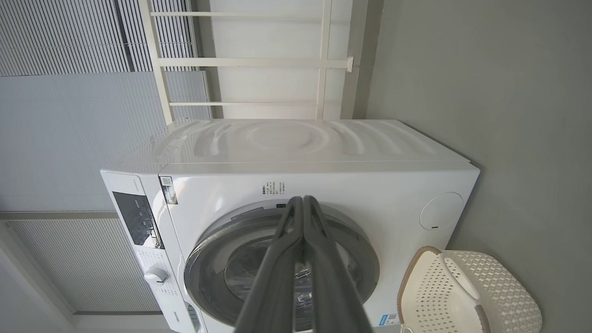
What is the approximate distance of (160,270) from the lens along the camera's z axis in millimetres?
489

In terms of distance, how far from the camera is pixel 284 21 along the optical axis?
1.003m

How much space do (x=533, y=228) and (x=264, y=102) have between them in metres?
1.035

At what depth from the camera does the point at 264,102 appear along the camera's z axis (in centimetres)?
113.0

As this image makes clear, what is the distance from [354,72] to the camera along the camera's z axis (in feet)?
3.461

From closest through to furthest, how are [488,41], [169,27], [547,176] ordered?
[547,176] < [488,41] < [169,27]

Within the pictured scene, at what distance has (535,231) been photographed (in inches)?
14.35

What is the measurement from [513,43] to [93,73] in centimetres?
152.3

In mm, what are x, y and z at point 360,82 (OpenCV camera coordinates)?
(312, -394, 1075)

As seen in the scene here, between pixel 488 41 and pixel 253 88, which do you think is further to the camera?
pixel 253 88

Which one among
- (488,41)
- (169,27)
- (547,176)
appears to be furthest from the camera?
(169,27)

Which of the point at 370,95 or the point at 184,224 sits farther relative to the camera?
the point at 370,95

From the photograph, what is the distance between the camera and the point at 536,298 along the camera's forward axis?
1.154 ft

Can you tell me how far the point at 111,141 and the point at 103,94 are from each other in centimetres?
24.9

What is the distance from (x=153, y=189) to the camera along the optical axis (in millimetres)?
406

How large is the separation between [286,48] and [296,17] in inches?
5.23

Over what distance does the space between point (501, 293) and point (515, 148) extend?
0.828 feet

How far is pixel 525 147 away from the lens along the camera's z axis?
0.381m

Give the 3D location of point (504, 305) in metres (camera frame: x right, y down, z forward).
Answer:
(0.323, 0.215, 0.328)

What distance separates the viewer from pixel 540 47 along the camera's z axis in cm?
35.6

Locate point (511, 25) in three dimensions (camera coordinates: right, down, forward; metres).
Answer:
(0.408, -0.263, 0.399)

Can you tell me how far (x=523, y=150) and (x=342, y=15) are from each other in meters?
0.940

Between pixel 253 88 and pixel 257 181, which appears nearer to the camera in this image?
pixel 257 181
